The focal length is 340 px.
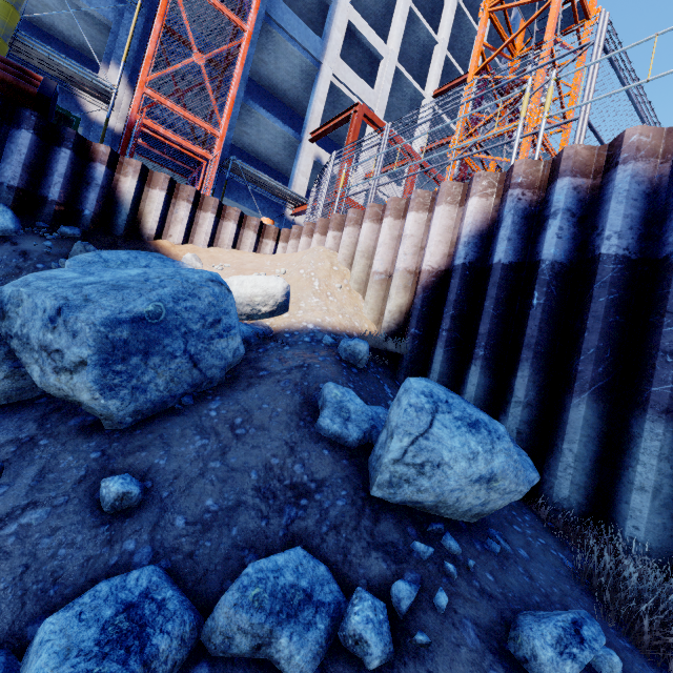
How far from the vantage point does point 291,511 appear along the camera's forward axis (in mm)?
1942

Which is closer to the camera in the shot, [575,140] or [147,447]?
[147,447]

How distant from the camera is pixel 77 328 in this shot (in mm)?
2057

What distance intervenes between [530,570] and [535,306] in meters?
2.37

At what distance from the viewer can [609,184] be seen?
3195mm

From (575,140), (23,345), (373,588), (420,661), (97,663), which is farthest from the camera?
(575,140)

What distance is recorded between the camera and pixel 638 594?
6.61 feet

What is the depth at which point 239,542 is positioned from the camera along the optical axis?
1759 mm

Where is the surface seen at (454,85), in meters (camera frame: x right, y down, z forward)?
(7.53, -15.95, 21.41)

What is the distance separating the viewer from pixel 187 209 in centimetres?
691

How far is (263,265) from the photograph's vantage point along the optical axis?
670cm

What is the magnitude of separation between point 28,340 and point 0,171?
5.28 metres

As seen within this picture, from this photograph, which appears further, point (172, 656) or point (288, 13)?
point (288, 13)

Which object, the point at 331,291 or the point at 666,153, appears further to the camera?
the point at 331,291

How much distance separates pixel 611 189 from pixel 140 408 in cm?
443

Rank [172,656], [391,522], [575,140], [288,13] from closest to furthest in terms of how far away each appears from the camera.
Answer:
[172,656] < [391,522] < [575,140] < [288,13]

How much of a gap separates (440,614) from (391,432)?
877 millimetres

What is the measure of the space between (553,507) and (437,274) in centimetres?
287

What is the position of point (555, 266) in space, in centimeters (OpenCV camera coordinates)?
(221, -70, 338)

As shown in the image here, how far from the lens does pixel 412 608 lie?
1.50 m

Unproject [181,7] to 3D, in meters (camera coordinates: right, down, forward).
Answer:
(-4.97, -10.53, 10.78)

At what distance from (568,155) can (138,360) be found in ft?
14.5

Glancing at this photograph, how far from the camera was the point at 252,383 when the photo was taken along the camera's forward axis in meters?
2.96
